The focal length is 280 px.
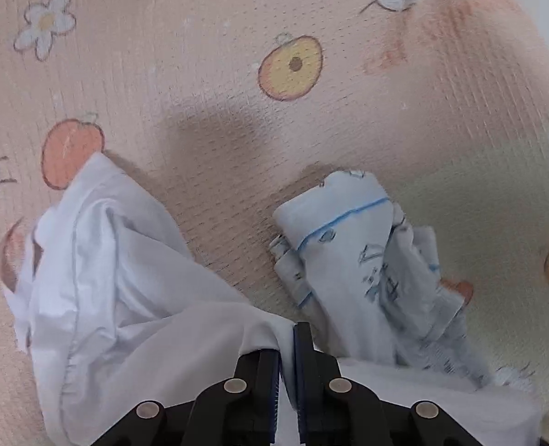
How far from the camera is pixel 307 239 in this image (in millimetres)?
190

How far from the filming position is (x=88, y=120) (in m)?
0.182

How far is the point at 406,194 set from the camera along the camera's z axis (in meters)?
0.249

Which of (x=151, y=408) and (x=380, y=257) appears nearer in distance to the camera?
(x=151, y=408)

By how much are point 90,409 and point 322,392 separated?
18.0 centimetres

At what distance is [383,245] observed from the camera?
0.195 meters

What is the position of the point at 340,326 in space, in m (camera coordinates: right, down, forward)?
(0.044, 0.068, 0.174)

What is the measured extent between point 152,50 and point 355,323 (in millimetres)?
252

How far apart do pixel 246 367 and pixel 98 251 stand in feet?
0.443

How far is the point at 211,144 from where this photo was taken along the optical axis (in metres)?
0.224

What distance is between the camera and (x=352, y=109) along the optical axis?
9.60 inches

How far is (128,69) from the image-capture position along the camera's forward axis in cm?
17.5

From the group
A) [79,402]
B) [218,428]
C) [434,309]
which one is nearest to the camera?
[218,428]

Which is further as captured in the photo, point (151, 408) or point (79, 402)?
point (79, 402)

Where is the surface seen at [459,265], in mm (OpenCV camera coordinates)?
(190, 40, 243)

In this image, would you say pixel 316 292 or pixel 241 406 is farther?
pixel 316 292

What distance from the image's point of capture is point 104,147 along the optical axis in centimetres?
19.8

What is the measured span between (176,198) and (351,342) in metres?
0.170

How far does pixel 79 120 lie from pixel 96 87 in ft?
0.096

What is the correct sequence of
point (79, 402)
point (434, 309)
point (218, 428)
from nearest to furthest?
1. point (218, 428)
2. point (79, 402)
3. point (434, 309)

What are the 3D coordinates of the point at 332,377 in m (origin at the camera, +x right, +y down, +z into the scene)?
(0.017, 0.046, 0.075)

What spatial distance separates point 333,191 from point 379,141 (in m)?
0.093

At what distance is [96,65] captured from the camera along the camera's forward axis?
15.7cm
